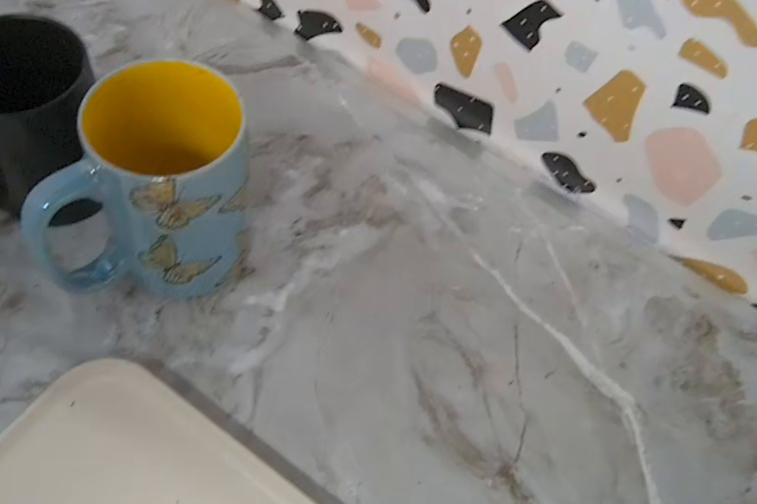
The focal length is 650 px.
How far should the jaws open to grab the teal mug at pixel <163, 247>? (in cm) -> 9.9 centimeters
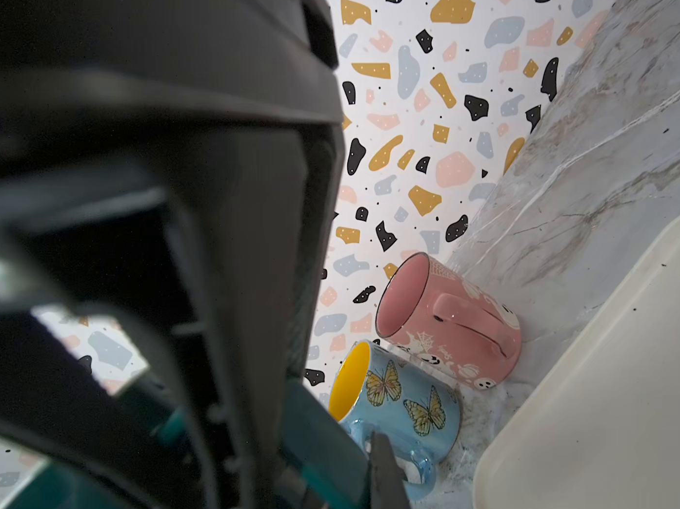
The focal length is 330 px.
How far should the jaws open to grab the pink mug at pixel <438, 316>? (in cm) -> 7.7 centimeters
